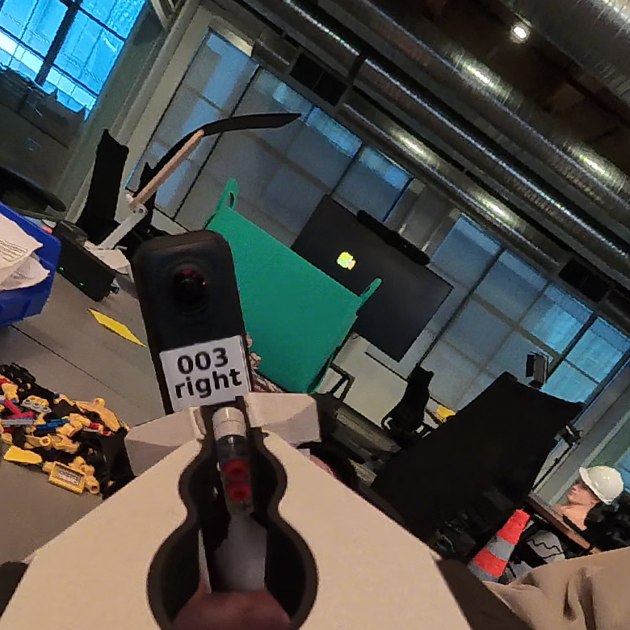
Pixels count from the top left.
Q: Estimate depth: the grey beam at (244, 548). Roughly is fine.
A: 25cm
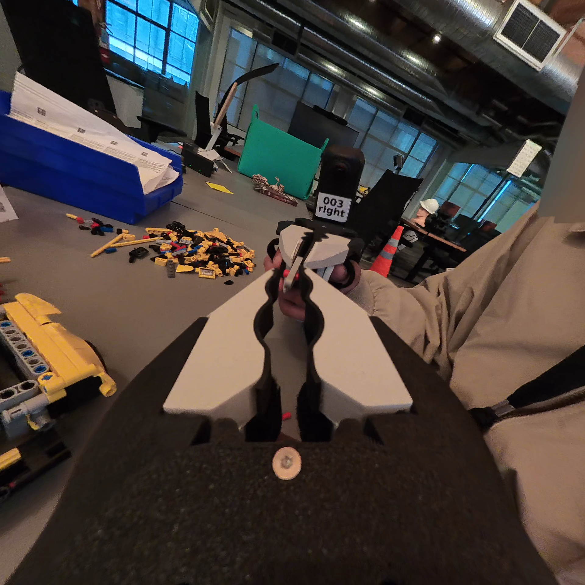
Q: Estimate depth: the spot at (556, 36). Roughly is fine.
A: 246cm
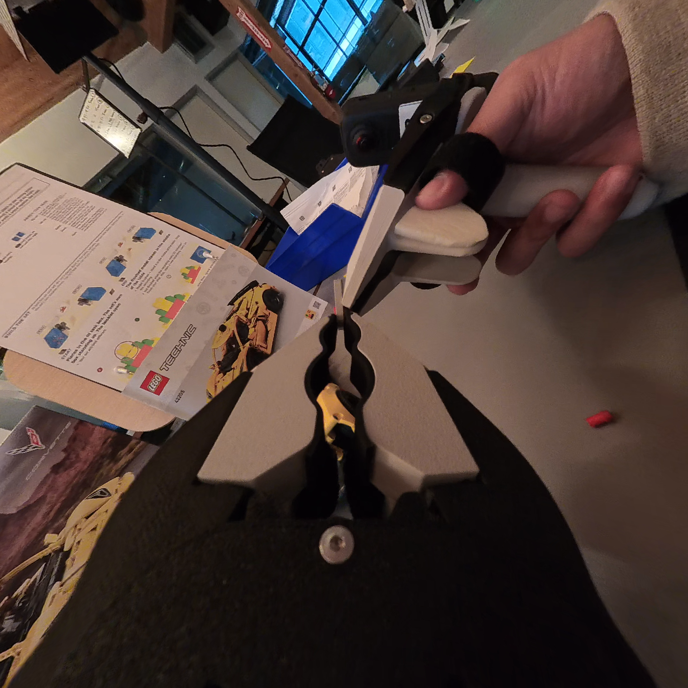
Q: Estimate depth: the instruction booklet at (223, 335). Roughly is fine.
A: 44cm
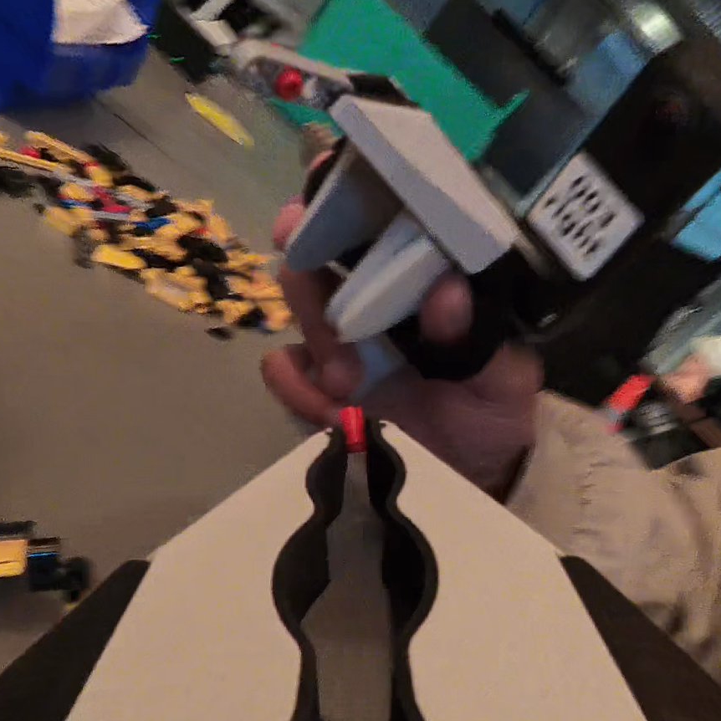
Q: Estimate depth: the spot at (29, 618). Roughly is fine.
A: 18cm
